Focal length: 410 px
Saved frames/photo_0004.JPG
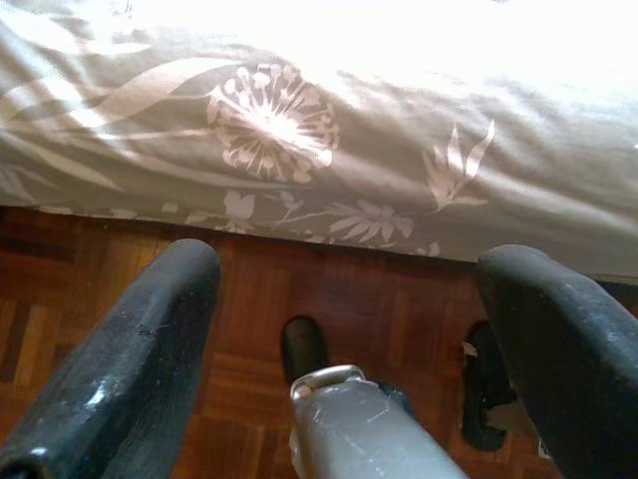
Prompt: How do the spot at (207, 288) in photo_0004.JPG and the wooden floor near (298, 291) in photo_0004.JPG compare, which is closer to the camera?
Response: spot at (207, 288) in photo_0004.JPG

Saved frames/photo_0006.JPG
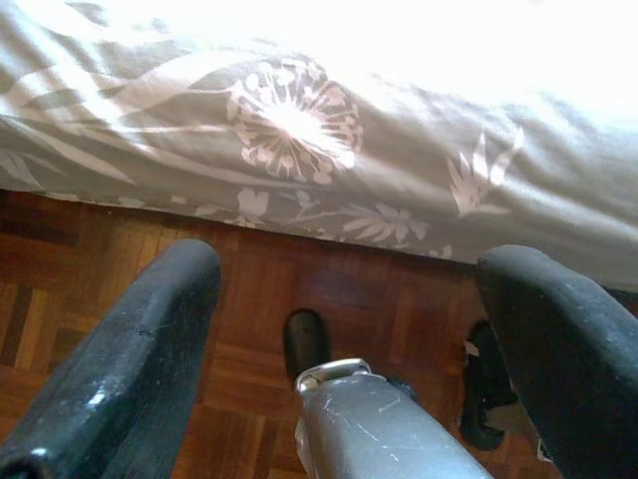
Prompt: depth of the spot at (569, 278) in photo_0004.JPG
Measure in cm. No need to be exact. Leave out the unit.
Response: 7

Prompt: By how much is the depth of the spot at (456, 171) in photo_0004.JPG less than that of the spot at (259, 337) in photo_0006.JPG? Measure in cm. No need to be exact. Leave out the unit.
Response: 39

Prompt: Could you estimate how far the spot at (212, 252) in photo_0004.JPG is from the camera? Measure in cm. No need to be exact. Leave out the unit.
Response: 10

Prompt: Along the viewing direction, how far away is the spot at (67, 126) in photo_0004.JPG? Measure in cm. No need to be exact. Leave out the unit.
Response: 27

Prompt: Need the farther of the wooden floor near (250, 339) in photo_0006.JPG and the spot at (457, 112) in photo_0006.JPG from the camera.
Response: wooden floor near (250, 339) in photo_0006.JPG

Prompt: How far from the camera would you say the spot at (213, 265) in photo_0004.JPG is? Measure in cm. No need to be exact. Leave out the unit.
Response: 10

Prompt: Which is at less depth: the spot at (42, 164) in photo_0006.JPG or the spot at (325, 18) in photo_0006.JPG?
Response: spot at (325, 18) in photo_0006.JPG

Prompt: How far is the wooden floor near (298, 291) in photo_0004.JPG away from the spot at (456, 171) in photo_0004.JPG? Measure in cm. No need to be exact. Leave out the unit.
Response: 44

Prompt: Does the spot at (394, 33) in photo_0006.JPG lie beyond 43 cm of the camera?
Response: no

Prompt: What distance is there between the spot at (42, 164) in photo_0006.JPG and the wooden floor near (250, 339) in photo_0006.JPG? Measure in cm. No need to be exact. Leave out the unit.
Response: 43

